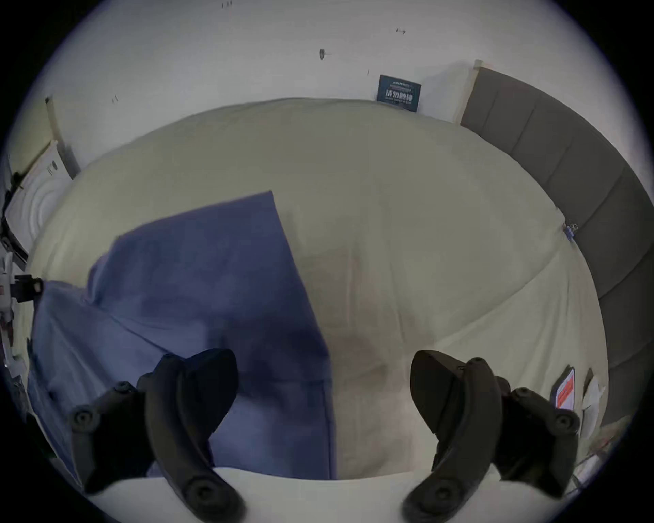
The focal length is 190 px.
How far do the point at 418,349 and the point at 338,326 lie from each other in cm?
5.2

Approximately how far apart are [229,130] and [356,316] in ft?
1.183

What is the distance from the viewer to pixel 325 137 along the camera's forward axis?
248 mm

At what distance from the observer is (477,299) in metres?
0.121

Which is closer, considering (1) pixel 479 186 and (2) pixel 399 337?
(2) pixel 399 337

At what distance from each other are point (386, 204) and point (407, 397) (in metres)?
0.154

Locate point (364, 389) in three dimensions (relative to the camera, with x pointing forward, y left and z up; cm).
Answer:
(9.0, -2.1, -6.9)

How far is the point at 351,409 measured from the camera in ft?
0.273

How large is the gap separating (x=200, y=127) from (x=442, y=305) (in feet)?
1.699

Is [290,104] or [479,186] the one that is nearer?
[479,186]

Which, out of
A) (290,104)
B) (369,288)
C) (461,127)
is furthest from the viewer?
(461,127)

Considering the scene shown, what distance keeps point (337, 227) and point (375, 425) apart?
0.135 m

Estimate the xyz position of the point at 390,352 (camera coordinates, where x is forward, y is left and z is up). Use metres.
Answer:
(0.101, -0.037, -0.052)

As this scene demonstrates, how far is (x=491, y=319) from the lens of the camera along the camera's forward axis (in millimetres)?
112

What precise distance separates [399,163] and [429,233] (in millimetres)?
124

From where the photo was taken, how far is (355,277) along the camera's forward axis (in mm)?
125

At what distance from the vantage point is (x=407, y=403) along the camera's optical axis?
0.279 feet

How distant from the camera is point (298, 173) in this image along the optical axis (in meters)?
0.185

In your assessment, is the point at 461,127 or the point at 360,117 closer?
the point at 360,117

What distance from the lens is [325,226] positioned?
0.480 feet

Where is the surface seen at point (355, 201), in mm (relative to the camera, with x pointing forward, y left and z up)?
(166, -25, 54)

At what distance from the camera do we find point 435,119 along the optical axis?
1.653 feet

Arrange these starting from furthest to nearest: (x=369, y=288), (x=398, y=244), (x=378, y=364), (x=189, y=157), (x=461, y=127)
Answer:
1. (x=461, y=127)
2. (x=189, y=157)
3. (x=398, y=244)
4. (x=369, y=288)
5. (x=378, y=364)
